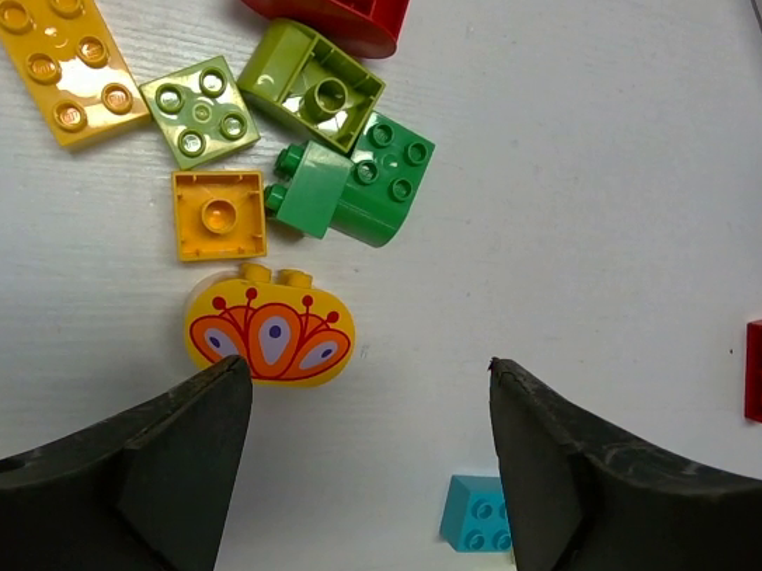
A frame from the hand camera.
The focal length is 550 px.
If the arm is centered on the red lego @ column 357, row 4 and needs to be centered on the cyan-blue plastic brick @ column 475, row 519, does it move left or right in the camera view?
right
After a 90-degree counterclockwise rotation of the image, is the green brick @ column 197, row 105 positioned below or above the red lego @ column 357, row 4?
below
Which way, left or right, should the view swing so the shot moves off the green brick @ column 197, row 105 and onto the cyan-blue plastic brick @ column 475, row 519?
right
